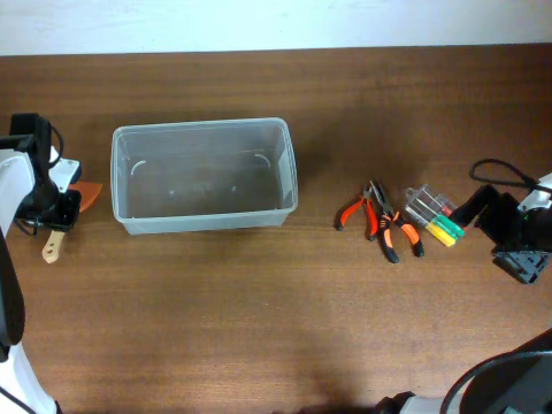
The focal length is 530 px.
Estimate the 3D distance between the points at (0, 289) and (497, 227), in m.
0.634
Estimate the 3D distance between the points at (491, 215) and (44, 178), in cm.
61.6
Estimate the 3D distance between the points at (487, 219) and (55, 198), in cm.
62.0
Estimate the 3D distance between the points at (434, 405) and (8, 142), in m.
0.616
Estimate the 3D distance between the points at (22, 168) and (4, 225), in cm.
10.1
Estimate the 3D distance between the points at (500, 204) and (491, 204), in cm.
1.8
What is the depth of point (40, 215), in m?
0.818
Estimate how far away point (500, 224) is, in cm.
71.5
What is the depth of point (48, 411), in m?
0.669
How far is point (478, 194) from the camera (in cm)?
73.8
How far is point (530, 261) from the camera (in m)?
0.714
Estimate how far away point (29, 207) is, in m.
0.797
